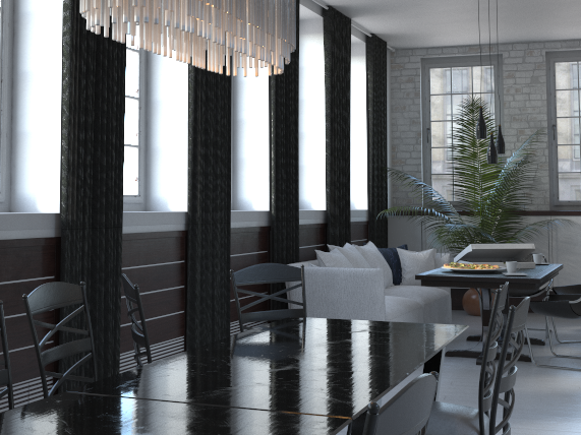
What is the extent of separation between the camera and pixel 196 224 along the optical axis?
6.36 metres

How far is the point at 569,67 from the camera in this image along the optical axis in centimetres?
1136

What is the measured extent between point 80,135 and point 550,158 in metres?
7.81

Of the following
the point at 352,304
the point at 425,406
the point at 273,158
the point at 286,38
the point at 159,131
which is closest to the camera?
the point at 425,406

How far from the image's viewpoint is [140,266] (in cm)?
578

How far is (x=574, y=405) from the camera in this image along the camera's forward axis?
591 centimetres

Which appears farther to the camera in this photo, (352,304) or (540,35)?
(540,35)

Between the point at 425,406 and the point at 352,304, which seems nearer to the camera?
the point at 425,406

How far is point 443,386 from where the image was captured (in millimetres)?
6457

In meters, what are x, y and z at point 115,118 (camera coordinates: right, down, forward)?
(-1.05, -0.59, 5.35)

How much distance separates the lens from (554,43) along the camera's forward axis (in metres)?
11.3

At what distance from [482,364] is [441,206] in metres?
7.30

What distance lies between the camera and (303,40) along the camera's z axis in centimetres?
933

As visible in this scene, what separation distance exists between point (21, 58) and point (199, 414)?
127 inches

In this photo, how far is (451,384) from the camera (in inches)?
257

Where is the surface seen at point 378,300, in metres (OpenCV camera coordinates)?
(0.67, 0.63, 7.12)

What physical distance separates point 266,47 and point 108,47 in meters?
2.78

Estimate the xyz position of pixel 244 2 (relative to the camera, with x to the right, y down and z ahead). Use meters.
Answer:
(-0.13, -0.60, 2.49)

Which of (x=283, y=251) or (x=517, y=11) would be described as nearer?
(x=283, y=251)

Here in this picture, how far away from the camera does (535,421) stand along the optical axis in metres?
5.46

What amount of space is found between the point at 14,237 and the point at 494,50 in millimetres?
8263

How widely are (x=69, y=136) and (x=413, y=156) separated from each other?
743 cm

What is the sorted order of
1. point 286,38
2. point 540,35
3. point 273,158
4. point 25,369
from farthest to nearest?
point 540,35 > point 273,158 > point 25,369 > point 286,38
